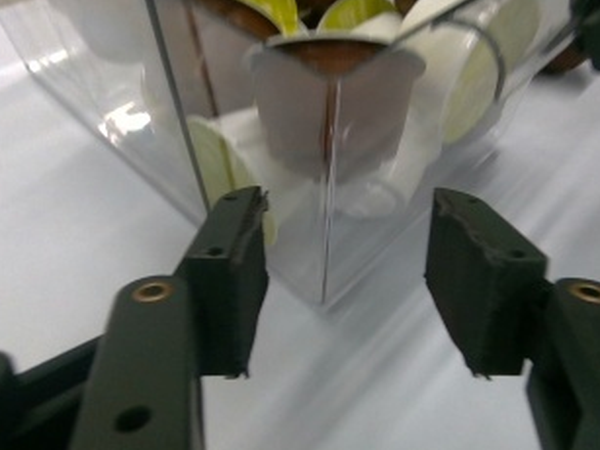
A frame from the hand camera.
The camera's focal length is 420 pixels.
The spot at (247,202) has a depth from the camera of 9.7 cm.
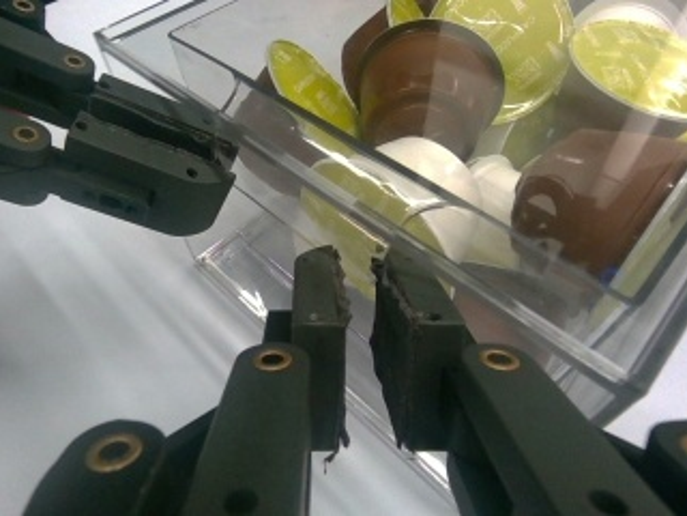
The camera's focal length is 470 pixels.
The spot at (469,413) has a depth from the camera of 6.5 cm.
